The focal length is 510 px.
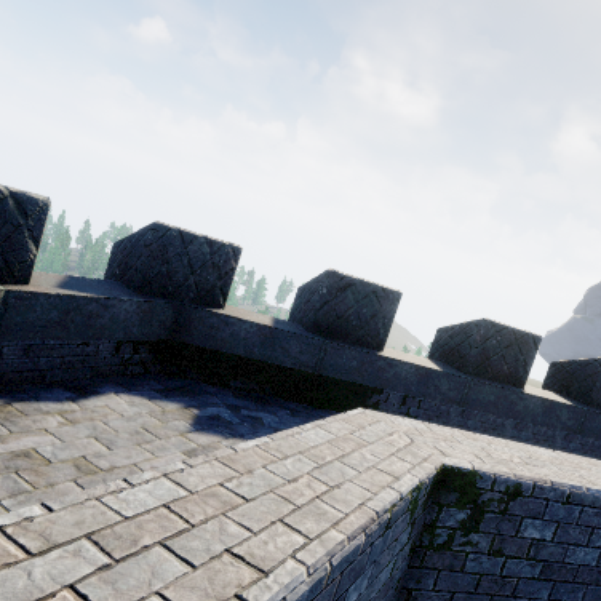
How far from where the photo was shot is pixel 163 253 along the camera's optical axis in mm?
7000

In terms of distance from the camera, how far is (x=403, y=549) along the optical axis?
3562 mm

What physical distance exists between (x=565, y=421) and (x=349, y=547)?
822cm

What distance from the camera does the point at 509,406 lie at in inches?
344

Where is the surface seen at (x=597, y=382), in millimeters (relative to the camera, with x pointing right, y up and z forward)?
(5881, -1648, 9534)

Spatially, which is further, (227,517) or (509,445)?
(509,445)

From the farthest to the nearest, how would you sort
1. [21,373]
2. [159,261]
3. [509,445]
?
[159,261]
[21,373]
[509,445]

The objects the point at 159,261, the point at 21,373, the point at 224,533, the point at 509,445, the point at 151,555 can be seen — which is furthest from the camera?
the point at 159,261

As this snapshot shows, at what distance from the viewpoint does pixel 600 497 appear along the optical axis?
4.35 meters

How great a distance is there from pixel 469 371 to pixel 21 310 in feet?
22.3

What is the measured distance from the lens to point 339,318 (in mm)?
8102

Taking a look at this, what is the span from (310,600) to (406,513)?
130 centimetres

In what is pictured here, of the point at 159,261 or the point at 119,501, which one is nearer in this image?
the point at 119,501

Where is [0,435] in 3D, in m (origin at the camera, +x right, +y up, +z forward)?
(-2.51, -1.16, 4.60)

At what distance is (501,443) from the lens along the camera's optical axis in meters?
4.96

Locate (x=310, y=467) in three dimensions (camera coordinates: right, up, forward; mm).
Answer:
(79, -1031, 3117)

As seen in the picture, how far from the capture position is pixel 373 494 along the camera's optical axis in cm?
298

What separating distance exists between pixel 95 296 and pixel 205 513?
14.0 ft

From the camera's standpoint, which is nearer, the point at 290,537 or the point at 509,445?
the point at 290,537

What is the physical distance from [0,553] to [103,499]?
48cm

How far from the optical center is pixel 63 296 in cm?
568

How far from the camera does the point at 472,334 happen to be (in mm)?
8889

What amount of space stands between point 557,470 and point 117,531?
410 cm
